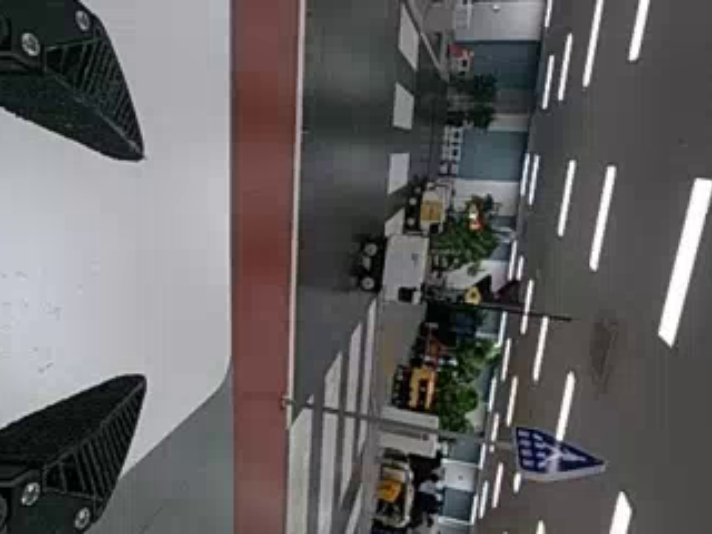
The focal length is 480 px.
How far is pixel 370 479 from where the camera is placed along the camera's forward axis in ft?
25.82

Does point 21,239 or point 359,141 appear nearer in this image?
point 21,239

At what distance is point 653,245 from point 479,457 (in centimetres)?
1269.8

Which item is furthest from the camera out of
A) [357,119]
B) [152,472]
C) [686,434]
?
[357,119]

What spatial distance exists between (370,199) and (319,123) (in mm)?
2286

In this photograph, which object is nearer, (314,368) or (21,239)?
(21,239)

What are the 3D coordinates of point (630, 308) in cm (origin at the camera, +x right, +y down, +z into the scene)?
(262.4, 39.4, 475.1)

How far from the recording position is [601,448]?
507.3 centimetres

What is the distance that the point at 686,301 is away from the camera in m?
3.63

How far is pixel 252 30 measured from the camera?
2.27 metres

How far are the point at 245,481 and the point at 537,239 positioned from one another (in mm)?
9322

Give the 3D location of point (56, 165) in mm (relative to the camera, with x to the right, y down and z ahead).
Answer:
(-204, -69, 316)

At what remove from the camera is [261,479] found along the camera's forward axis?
10.208ft

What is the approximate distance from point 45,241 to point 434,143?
42.775ft

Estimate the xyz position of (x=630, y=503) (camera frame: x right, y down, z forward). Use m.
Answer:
(2.322, 2.010, 4.199)

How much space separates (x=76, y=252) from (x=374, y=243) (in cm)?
516.2

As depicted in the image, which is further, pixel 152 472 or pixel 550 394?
pixel 550 394

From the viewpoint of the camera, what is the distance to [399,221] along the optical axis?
27.273 ft

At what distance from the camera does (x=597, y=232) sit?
614.4cm

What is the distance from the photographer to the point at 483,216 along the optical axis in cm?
995.3

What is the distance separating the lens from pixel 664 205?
13.948 ft

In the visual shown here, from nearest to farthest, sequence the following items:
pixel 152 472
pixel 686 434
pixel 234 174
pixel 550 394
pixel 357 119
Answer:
pixel 152 472
pixel 234 174
pixel 686 434
pixel 357 119
pixel 550 394

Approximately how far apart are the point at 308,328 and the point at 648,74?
433.4cm
